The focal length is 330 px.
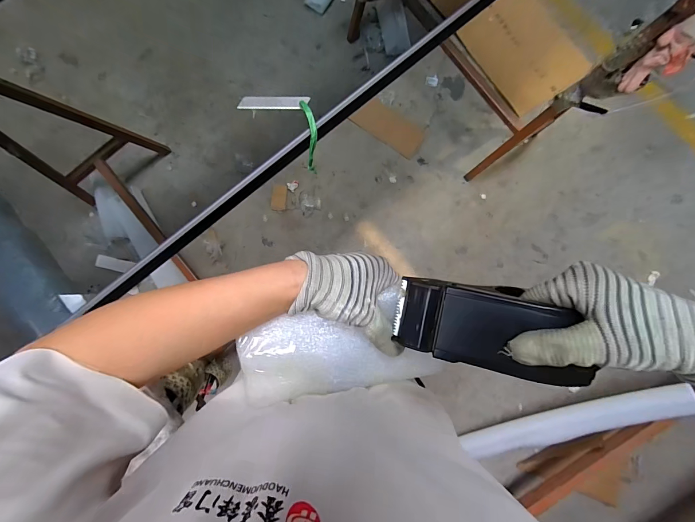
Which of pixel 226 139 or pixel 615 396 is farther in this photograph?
pixel 226 139

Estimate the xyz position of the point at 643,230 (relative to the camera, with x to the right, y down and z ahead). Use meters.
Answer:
(1.233, -0.129, 1.376)

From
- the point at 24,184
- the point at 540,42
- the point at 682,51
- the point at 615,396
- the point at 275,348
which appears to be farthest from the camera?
the point at 540,42

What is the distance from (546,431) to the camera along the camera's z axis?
1.234 meters

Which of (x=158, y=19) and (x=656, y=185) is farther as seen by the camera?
(x=158, y=19)

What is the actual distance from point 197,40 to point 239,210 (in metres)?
0.757

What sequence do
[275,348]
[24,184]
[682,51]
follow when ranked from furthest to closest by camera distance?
1. [24,184]
2. [682,51]
3. [275,348]

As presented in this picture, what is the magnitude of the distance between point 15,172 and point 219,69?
0.891 metres

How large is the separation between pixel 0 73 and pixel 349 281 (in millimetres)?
2015

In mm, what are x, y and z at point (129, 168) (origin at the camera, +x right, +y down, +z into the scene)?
(-928, -394, 1363)

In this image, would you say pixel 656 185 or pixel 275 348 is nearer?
pixel 275 348

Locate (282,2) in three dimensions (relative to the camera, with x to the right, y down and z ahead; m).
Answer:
(-0.290, -1.144, 1.427)

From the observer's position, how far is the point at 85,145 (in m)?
1.528

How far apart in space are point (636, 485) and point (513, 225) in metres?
1.104

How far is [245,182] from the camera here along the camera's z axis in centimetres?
45.3

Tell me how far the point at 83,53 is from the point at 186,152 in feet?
2.144

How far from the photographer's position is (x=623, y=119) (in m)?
1.315

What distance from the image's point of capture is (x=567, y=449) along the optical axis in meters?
1.197

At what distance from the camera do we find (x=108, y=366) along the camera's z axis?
0.228 meters

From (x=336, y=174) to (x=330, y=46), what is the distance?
23.72 inches

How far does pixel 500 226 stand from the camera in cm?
139.5

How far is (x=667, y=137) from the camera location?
1.253 m

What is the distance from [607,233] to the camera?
1.279 metres
